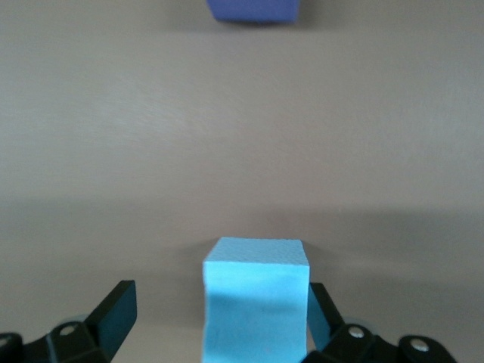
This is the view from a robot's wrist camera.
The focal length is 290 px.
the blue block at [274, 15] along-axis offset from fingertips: 51 millimetres
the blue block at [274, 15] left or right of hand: Right
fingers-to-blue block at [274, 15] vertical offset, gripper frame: Up: 167 millimetres
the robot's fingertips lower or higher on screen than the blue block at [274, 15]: Lower
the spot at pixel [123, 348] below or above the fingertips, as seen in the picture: Below
